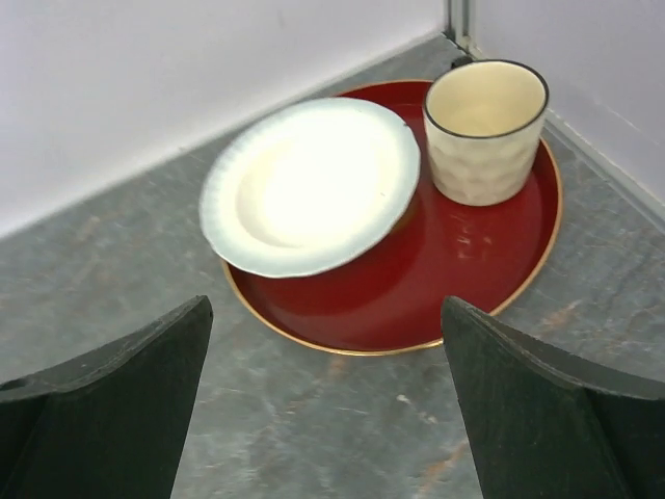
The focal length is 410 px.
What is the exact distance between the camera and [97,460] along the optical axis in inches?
3.01

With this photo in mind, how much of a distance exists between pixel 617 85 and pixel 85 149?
1.866 feet

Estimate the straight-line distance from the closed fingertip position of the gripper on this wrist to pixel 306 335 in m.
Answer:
0.189

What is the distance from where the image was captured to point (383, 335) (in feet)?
1.033

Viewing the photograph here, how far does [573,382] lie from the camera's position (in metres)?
0.073

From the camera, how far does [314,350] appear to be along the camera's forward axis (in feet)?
1.080

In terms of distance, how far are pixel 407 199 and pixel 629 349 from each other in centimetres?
18.5

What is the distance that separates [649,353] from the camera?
26.7cm

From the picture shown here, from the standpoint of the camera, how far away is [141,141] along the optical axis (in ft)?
1.703

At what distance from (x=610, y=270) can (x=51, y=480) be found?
34.9cm

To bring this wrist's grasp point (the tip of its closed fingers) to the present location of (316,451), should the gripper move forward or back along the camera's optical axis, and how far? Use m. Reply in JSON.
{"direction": "forward", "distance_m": 0.139}

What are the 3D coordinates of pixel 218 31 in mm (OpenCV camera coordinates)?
(-127, -247, 455)

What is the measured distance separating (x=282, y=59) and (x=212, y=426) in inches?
16.55

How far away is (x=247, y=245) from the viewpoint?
35.6 cm

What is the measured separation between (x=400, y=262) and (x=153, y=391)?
26.9 centimetres

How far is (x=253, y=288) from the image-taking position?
1.185ft

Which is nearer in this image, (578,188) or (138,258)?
(578,188)

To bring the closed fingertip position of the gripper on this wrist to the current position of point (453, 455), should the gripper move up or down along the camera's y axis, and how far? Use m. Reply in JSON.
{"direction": "down", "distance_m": 0.115}

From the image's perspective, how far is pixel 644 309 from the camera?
28.2 cm

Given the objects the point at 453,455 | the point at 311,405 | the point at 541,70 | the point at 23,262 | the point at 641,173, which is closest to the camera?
the point at 453,455

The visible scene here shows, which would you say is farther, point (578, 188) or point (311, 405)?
point (578, 188)

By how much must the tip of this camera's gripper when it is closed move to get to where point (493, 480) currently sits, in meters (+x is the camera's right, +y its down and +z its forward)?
(0.044, 0.039, -0.046)

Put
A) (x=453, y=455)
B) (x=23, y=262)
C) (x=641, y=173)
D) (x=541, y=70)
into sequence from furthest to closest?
(x=23, y=262)
(x=541, y=70)
(x=641, y=173)
(x=453, y=455)

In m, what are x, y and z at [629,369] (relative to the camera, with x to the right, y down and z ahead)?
(0.197, 0.079, 0.266)

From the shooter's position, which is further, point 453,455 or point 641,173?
point 641,173

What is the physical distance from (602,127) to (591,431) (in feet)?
1.273

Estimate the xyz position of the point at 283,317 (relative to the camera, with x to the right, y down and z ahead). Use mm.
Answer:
(-40, 57, 344)
